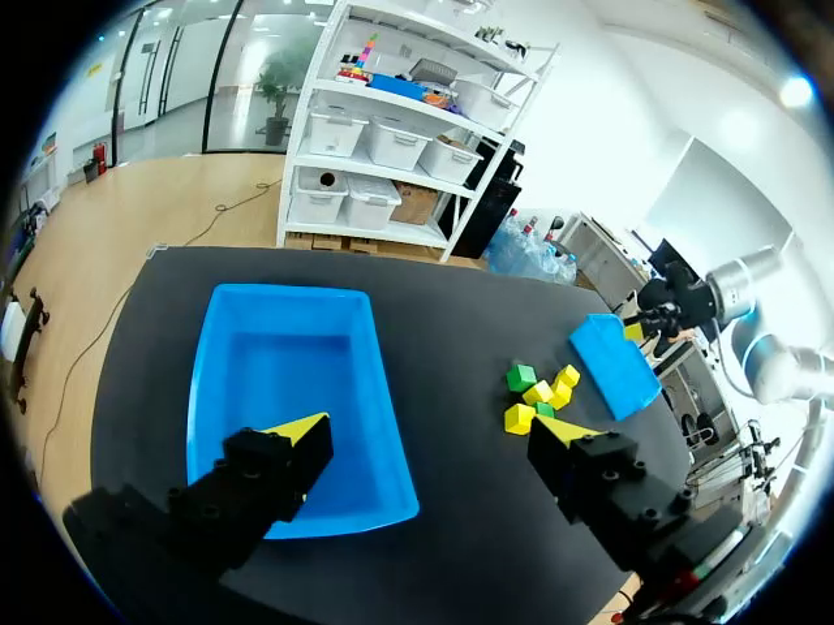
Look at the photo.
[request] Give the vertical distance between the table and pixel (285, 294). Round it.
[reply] Its height is 7 cm.
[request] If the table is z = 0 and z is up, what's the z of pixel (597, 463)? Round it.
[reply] Its height is 22 cm.
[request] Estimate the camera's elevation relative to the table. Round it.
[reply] It's 27 cm up.
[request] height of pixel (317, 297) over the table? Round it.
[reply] Its height is 6 cm.
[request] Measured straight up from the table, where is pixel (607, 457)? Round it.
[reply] Its height is 23 cm.
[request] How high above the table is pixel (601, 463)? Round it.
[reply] Its height is 23 cm.
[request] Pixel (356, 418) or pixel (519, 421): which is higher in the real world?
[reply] Pixel (519, 421) is higher.
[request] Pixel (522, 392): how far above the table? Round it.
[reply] Its height is 0 cm.
